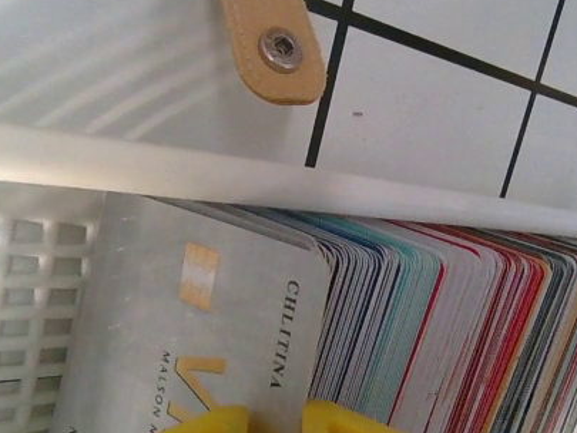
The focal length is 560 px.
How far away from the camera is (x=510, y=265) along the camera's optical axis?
0.423 ft

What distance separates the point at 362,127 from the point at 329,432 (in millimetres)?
107

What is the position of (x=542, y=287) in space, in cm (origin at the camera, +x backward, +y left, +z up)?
(-13.9, -6.1, -1.7)

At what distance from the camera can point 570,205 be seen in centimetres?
25.9

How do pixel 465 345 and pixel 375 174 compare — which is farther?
pixel 375 174

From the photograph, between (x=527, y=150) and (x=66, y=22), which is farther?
(x=527, y=150)

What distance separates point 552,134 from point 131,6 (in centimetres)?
18.0

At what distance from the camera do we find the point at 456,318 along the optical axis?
0.12 metres

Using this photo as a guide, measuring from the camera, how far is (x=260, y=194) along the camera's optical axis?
0.11 metres

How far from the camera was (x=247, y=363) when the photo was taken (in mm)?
89

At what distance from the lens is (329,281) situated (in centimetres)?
8.0

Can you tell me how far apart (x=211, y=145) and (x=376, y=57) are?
58 mm

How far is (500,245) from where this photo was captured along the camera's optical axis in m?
0.14

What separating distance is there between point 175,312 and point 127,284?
0.060ft

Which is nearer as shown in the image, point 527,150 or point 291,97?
point 291,97

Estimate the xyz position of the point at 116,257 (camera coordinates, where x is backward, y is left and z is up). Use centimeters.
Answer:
(-11.7, 3.7, -0.9)

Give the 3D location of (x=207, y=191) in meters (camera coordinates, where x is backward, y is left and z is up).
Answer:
(-0.101, 0.015, 0.004)

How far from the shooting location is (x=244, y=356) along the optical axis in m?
0.09

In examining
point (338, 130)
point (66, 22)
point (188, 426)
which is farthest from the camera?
point (338, 130)

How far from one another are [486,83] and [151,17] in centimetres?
12.4

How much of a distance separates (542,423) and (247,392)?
0.11 meters

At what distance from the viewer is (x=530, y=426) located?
159 mm

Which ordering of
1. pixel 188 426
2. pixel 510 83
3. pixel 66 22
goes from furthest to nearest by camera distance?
pixel 510 83 > pixel 66 22 > pixel 188 426
